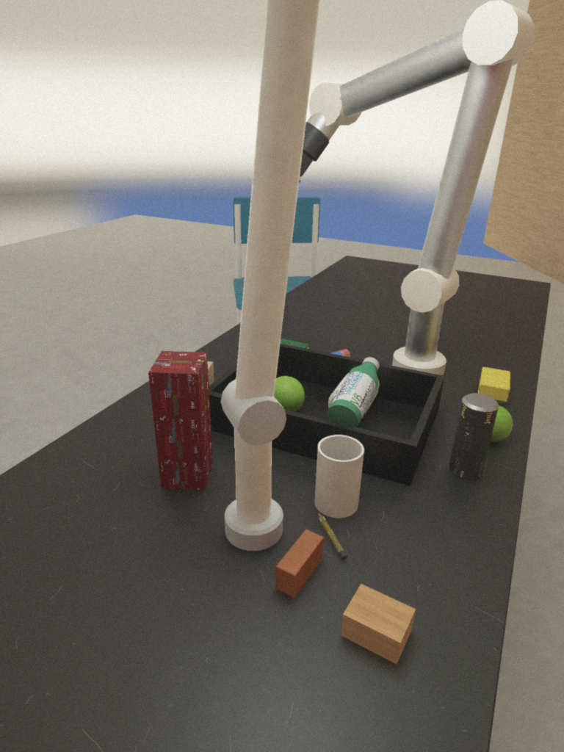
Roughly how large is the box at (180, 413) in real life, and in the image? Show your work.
True size: about 21.2 cm
Edges: (177, 351), (184, 488)
Size in pixels = sqrt((184 - 177)^2 + (488 - 351)^2) = 137 px
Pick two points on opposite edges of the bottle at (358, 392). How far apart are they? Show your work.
True size: about 5.1 cm
Edges: (342, 385), (370, 398)
Size in pixels = sqrt((370 - 342)^2 + (398 - 385)^2) = 31 px
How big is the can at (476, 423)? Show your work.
True size: about 13.9 cm
Edges: (465, 479), (482, 394)
Size in pixels = sqrt((482 - 465)^2 + (479 - 394)^2) = 87 px
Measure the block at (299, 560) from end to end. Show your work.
True size: about 8.1 cm
Edges: (279, 589), (318, 535)
Size in pixels = sqrt((318 - 279)^2 + (589 - 535)^2) = 67 px
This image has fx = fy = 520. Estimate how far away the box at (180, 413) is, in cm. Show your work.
Distance from the camera = focal length * true size / size in pixels = 520 * 21.2 / 137 = 80.5 cm
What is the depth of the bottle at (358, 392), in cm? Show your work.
Distance from the camera = focal length * true size / size in pixels = 520 * 5.1 / 31 = 85.5 cm
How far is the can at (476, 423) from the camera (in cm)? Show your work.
Distance from the camera = focal length * true size / size in pixels = 520 * 13.9 / 87 = 83.1 cm
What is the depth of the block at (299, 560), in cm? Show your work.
Distance from the camera = focal length * true size / size in pixels = 520 * 8.1 / 67 = 62.9 cm
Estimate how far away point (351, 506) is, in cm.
75.5
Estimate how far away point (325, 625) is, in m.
0.60
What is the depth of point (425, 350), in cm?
113.5
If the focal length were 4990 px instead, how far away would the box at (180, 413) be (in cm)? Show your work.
Distance from the camera = focal length * true size / size in pixels = 4990 * 21.2 / 137 = 772.2 cm
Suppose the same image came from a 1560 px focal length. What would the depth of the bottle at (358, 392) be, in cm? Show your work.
Distance from the camera = focal length * true size / size in pixels = 1560 * 5.1 / 31 = 256.6 cm
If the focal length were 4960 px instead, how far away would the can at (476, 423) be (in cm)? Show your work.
Distance from the camera = focal length * true size / size in pixels = 4960 * 13.9 / 87 = 792.5 cm
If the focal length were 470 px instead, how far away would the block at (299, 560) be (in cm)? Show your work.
Distance from the camera = focal length * true size / size in pixels = 470 * 8.1 / 67 = 56.8 cm
